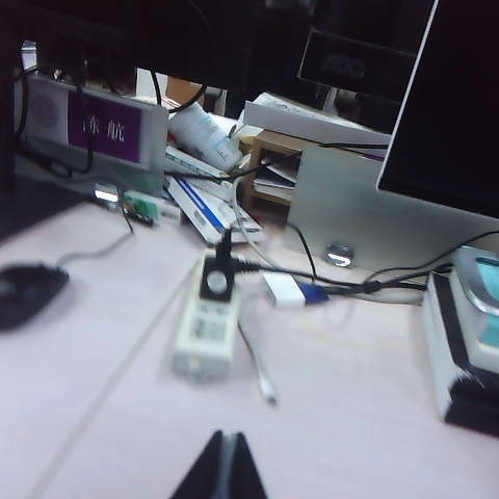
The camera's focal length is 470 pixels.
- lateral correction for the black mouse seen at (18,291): left
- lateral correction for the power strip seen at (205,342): left
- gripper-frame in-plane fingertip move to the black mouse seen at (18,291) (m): left 0.244, down 0.180
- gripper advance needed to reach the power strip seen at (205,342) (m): 0.283
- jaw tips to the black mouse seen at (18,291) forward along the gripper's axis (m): 0.318
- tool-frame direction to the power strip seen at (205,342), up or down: down
